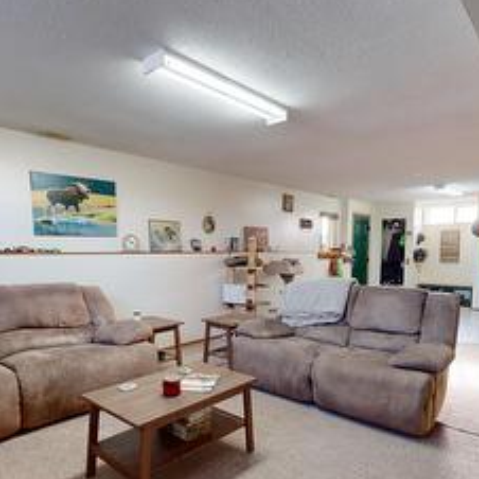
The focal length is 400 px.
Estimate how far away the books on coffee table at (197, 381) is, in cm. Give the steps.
Edge pixels: (180, 381), (216, 384)
Physical size ~ 21.3 cm
Size in pixels = sqrt((216 - 180)**2 + (384 - 381)**2) = 36 px
Depth = focal length * physical size / size in pixels = 400 * 21.3 / 36 = 236.7 cm
